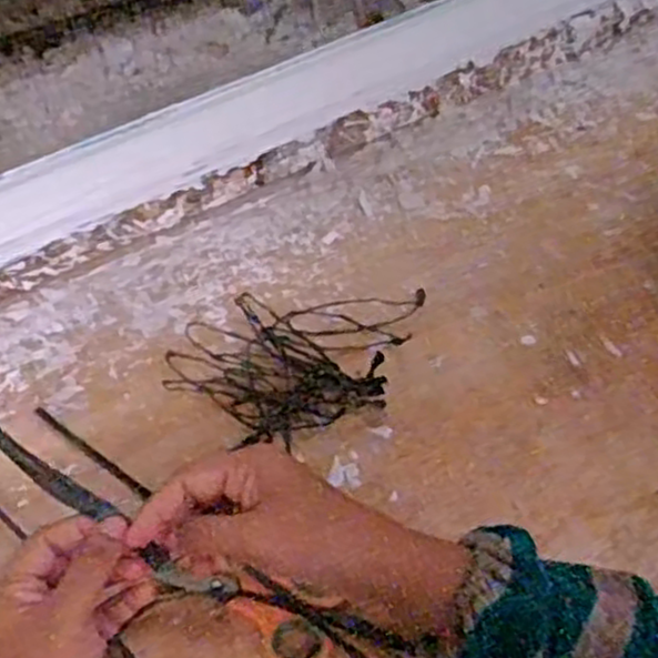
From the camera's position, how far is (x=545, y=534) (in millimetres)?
496

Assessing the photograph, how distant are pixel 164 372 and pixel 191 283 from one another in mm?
92

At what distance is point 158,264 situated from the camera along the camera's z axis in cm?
67.0

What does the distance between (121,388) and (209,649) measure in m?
0.200

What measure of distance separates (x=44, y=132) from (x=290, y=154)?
1.761m

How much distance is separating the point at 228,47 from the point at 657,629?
2.343 m

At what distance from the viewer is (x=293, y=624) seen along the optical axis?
45.6cm

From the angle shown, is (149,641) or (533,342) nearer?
(149,641)

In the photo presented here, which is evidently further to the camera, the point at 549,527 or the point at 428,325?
the point at 428,325

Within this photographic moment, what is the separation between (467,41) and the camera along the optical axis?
0.754m

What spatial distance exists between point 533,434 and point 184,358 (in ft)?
0.805

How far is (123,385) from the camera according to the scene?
0.585 metres

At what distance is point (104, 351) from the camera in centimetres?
61.0

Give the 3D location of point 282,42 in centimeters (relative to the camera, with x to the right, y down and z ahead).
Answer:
(-14.0, -86.0, 251.4)

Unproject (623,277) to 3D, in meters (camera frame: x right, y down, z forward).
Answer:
(0.218, -0.038, 0.623)

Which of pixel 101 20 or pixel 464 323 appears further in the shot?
pixel 101 20

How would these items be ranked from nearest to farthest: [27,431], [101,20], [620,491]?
[620,491] < [27,431] < [101,20]

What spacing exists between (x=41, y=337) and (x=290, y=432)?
213 mm

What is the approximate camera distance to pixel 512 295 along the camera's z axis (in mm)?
623

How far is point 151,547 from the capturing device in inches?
16.30

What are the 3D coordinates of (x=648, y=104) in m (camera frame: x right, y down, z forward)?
(0.286, -0.201, 0.753)

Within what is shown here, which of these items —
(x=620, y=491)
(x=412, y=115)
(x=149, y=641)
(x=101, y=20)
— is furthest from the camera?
(x=101, y=20)

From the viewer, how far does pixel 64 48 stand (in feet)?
7.568
